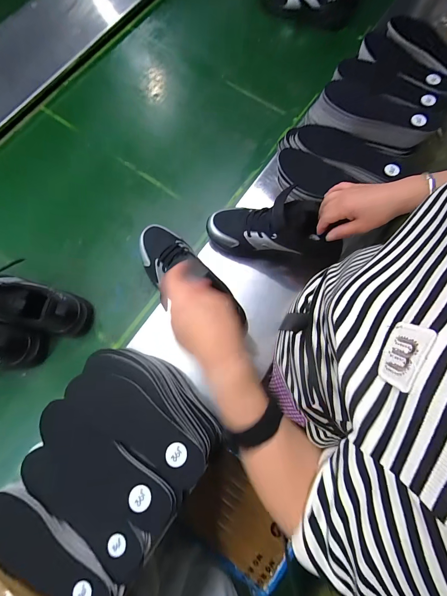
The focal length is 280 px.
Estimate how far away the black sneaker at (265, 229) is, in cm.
48.8
